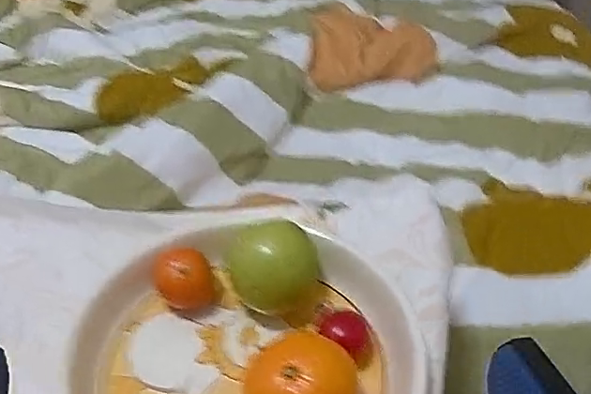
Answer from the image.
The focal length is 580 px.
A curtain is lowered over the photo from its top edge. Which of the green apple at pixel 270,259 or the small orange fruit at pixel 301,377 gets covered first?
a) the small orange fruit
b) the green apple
b) the green apple
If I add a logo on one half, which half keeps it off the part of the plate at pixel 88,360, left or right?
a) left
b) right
b) right
